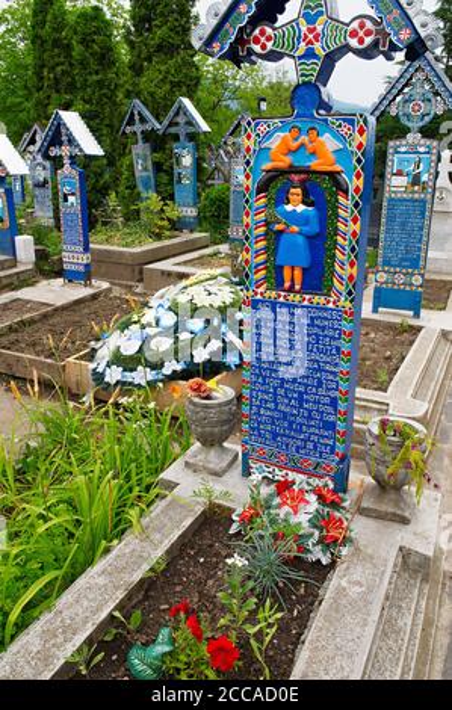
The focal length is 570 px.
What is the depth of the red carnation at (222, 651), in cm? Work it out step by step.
Edge pixels: (222, 634), (222, 673)
True span ≈ 15.7 cm
Span in the image = 673 - 634 = 39 px
Depth = focal length · true span / span in the image = 570 · 15.7 / 39 = 229.5 cm
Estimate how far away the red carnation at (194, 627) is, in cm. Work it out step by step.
Edge pixels: (188, 615), (202, 640)
True span ≈ 12.5 cm
Span in the image = √((202 - 188)² + (640 - 615)²) = 29 px
Depth = focal length · true span / span in the image = 570 · 12.5 / 29 = 245.7 cm
